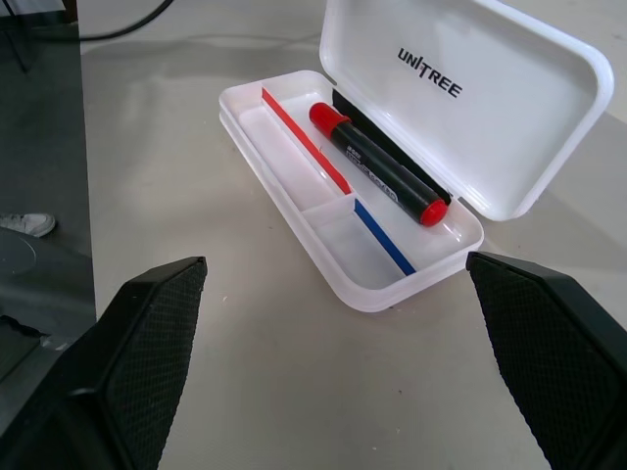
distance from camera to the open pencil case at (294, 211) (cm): 23
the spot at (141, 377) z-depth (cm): 6
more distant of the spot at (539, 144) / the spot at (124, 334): spot at (539, 144)
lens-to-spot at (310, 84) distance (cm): 31
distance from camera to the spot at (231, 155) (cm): 28
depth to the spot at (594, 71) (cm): 15
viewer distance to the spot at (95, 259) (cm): 23
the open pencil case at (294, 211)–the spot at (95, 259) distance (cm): 12
